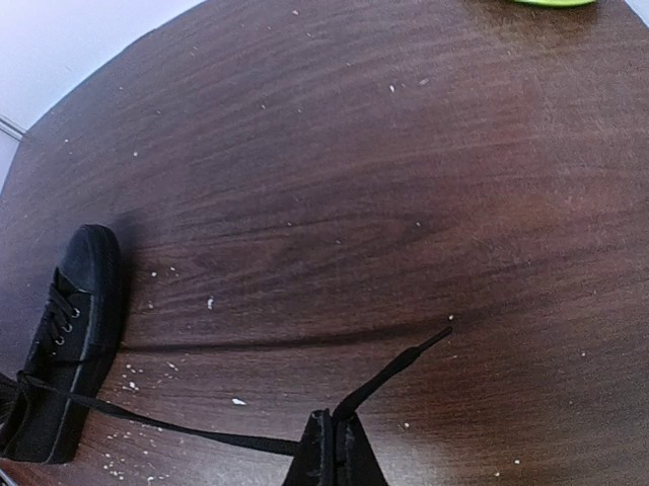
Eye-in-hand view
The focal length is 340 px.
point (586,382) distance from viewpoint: 13 centimetres
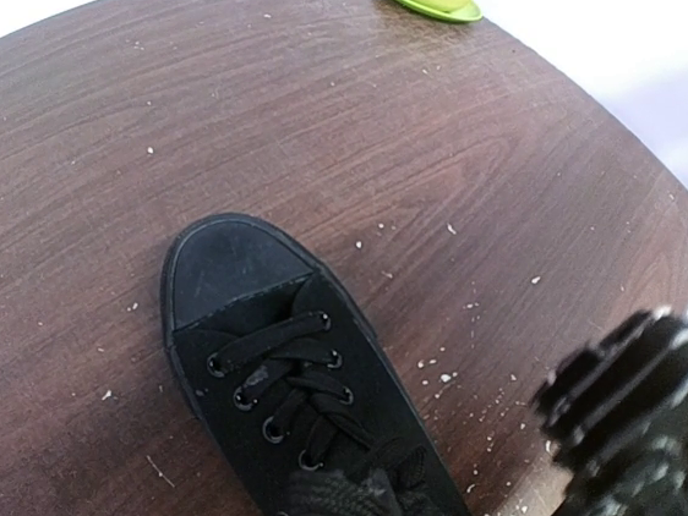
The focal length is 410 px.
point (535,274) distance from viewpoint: 26 centimetres
